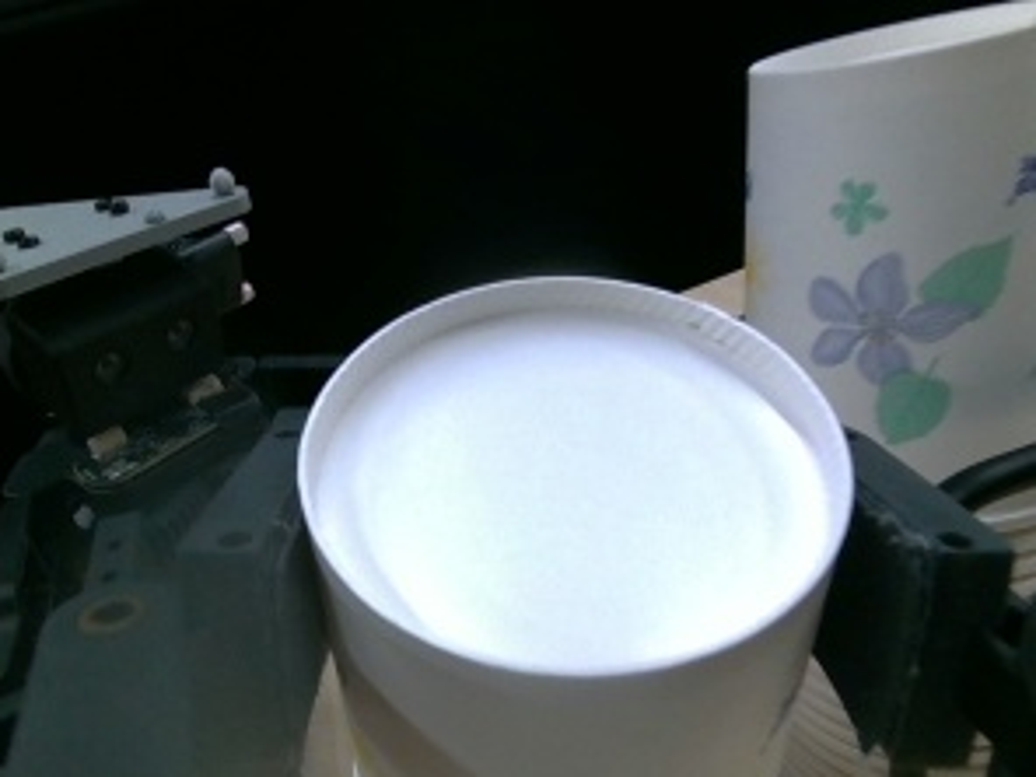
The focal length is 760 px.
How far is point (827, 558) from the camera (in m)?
0.07
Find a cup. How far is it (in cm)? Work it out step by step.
Pixel: (572, 579)
Edges: (316, 558), (834, 558)
Size in the image = 834 − 316 = 518 px
True size ≈ 4.9 cm
Depth = focal length × true size ÷ size in the image = 760 × 4.9 ÷ 518 = 7.2 cm
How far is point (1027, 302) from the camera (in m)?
0.12
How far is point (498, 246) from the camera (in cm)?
115.7
